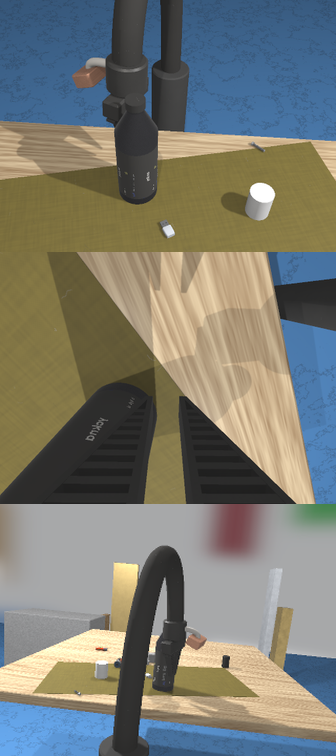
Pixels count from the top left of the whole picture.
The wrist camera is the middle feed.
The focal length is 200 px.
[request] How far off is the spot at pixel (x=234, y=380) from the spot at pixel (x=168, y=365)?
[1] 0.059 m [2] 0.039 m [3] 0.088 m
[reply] [1] 0.059 m
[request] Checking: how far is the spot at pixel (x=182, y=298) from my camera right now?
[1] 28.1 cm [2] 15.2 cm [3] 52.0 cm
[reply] [2] 15.2 cm
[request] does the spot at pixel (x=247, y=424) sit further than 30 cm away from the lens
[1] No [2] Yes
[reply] [1] No
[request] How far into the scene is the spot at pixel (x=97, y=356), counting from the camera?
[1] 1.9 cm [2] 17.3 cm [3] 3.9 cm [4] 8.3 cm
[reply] [2] 17.3 cm
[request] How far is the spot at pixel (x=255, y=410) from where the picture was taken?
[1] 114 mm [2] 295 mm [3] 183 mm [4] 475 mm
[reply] [3] 183 mm
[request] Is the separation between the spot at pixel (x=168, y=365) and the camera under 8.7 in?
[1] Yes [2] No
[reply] [1] Yes
